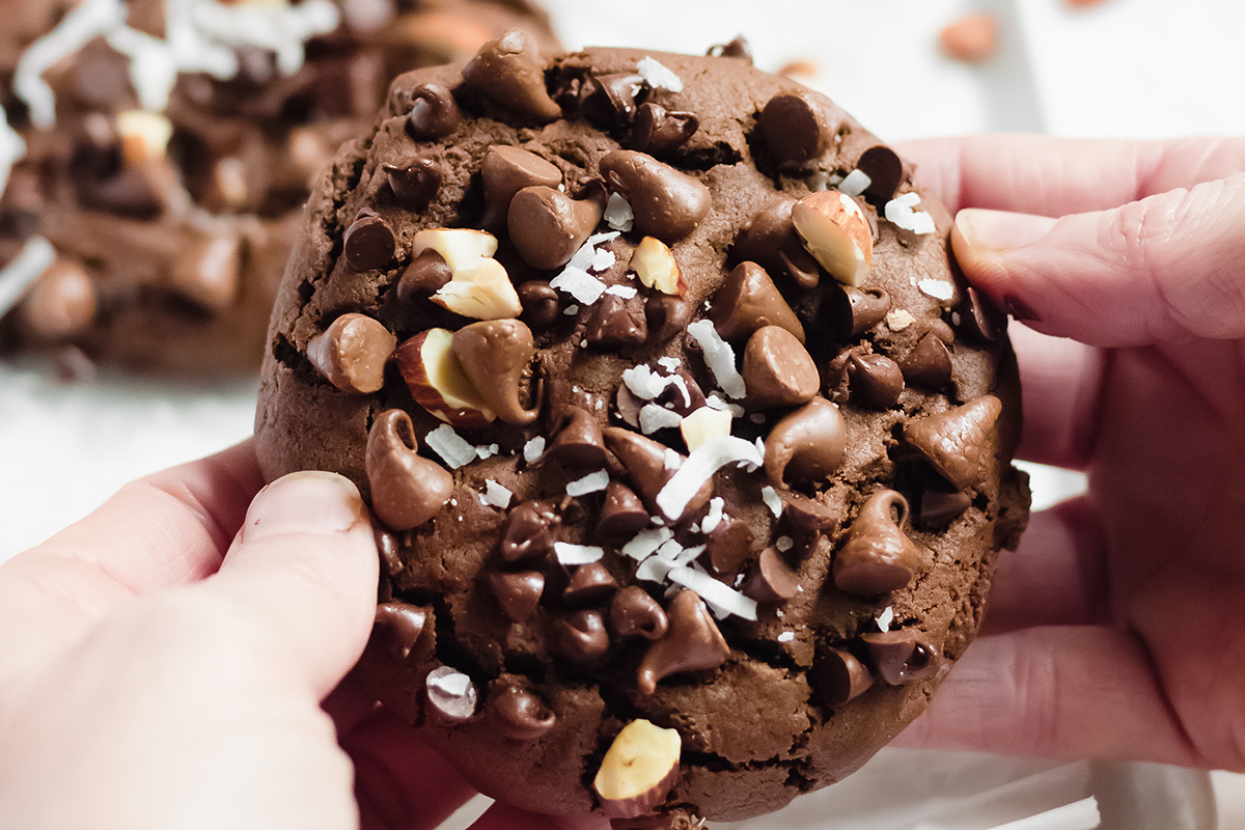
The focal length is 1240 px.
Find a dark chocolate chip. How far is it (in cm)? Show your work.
Pixel: (656, 194)
Edge pixels: (603, 156), (698, 224)
Size in the image = sqrt((698 - 603)^2 + (224 - 156)^2) = 117 px
Real size: about 1.2 cm
Depth = focal length * real size / size in the image = 1240 * 1.2 / 117 = 12.7 cm
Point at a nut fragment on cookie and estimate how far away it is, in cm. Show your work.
Pixel: (637, 769)
Edge pixels: (610, 815), (661, 728)
Size in the image = sqrt((661 - 610)^2 + (815 - 728)^2) = 101 px
Real size: about 1.0 cm
Depth = focal length * real size / size in the image = 1240 * 1.0 / 101 = 12.3 cm
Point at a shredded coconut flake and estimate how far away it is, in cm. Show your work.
Pixel: (703, 470)
Edge pixels: (658, 504), (748, 441)
Size in the image = sqrt((748 - 658)^2 + (504 - 441)^2) = 110 px
Real size: about 1.1 cm
Depth = focal length * real size / size in the image = 1240 * 1.1 / 110 = 12.4 cm
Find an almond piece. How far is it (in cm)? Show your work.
Pixel: (835, 234)
Edge pixels: (809, 194), (863, 281)
Size in the image = sqrt((863 - 809)^2 + (281 - 194)^2) = 102 px
Real size: about 1.1 cm
Depth = focal length * real size / size in the image = 1240 * 1.1 / 102 = 13.4 cm
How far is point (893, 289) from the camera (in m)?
0.137
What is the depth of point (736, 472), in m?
0.129
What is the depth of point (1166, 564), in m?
0.173
